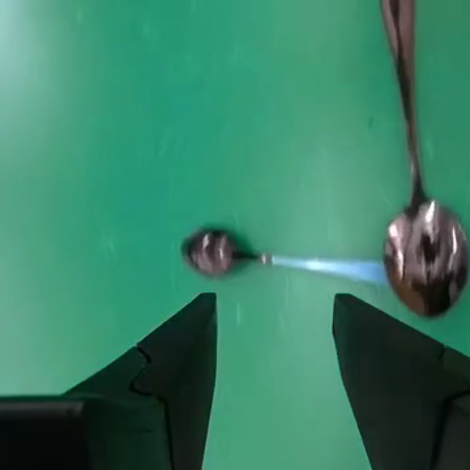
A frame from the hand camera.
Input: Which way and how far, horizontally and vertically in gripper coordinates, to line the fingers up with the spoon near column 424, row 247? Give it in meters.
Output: 0.086 to the right, 0.023 down
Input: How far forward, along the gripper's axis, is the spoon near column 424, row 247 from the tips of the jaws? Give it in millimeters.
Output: 107
